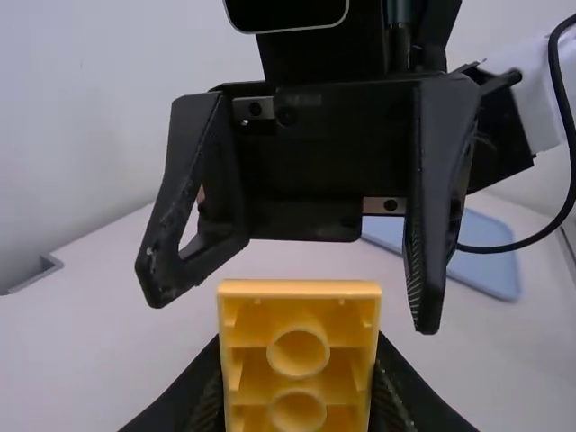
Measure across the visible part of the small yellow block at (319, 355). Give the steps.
True size: about 3.3 cm
Edges: (221, 355), (374, 355)
Size in the image = 374 - 221 = 153 px
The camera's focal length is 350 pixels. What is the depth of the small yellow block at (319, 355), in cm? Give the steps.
Distance from the camera = focal length * true size / size in the image = 350 * 3.3 / 153 = 7.5 cm
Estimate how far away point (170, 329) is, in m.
0.366
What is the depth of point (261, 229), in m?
0.162
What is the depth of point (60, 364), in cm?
31.2
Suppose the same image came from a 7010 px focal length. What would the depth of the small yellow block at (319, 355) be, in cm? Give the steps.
Distance from the camera = focal length * true size / size in the image = 7010 * 3.3 / 153 = 151.2 cm
